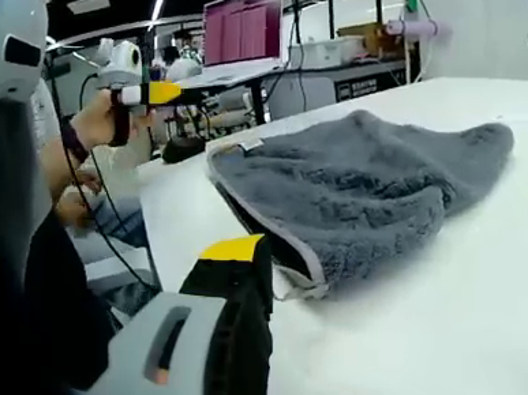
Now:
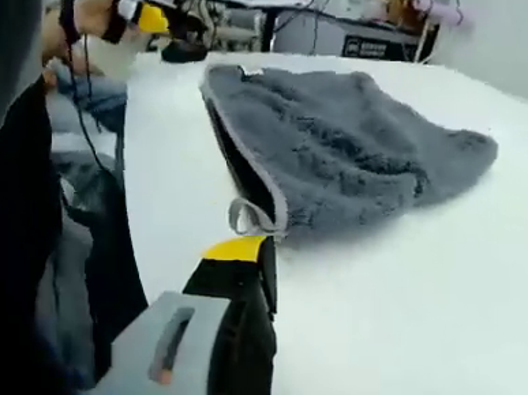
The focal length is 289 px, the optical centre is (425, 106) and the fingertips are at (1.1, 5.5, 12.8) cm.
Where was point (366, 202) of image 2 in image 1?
[397, 228]
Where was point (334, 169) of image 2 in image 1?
[357, 208]
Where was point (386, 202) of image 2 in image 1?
[418, 221]
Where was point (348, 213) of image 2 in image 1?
[381, 244]
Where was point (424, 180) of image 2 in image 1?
[449, 188]
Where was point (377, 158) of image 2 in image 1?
[395, 184]
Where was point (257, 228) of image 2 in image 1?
[298, 288]
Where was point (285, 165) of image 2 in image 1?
[309, 221]
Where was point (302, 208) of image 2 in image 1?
[333, 255]
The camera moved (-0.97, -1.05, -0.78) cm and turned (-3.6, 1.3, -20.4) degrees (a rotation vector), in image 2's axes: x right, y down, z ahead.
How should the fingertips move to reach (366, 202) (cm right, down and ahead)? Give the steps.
Match in image 1: (397, 228)
Lens distortion: too large to triangulate
Estimated depth ≈ 20.5 cm
Right of the camera ≈ -4.5 cm
Down from the camera ≈ 7.2 cm
From the fingertips = (right, down, depth) − fingertips = (-4.5, 7.2, 20.5) − (1.1, 5.5, 12.8) = (-5.6, 1.7, 7.7) cm
Is that point where the fingertips would close? no
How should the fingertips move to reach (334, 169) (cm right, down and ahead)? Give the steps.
Match in image 1: (357, 208)
Lens distortion: too large to triangulate
Estimated depth ≈ 23.4 cm
Right of the camera ≈ -7.8 cm
Down from the camera ≈ 5.4 cm
From the fingertips = (right, down, depth) − fingertips = (-7.8, 5.4, 23.4) − (1.1, 5.5, 12.8) = (-8.9, -0.1, 10.6) cm
Is that point where the fingertips would close? no
